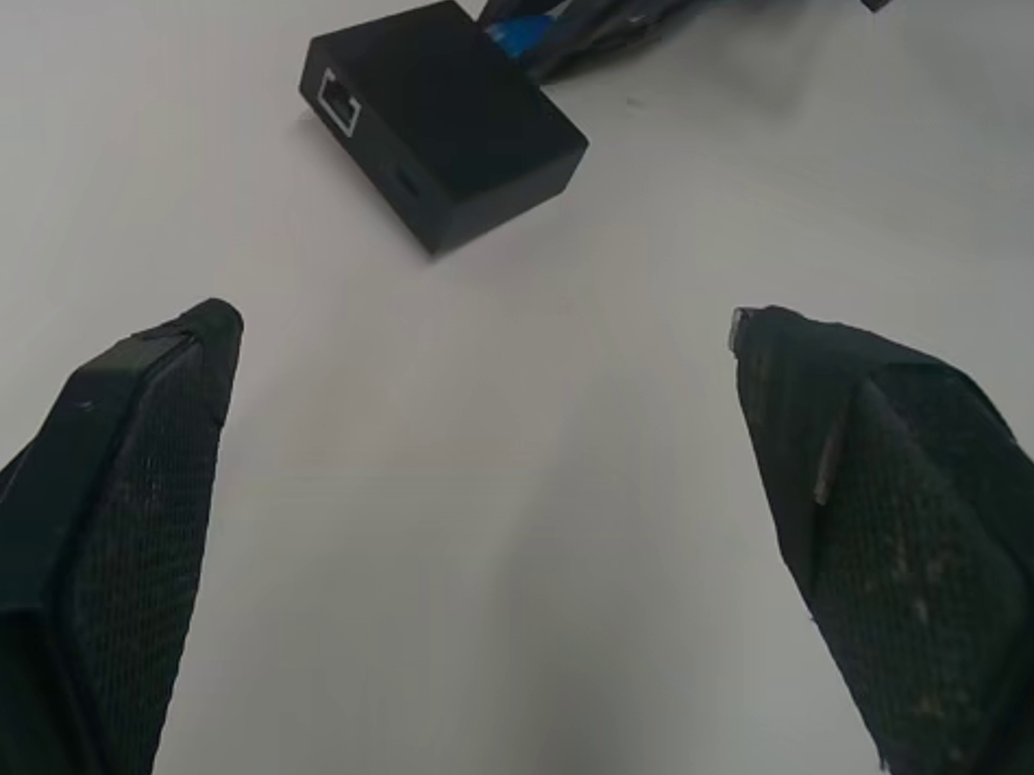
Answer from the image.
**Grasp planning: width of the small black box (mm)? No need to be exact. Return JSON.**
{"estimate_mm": 60}

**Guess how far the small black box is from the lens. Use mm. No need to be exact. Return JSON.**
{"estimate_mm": 198}

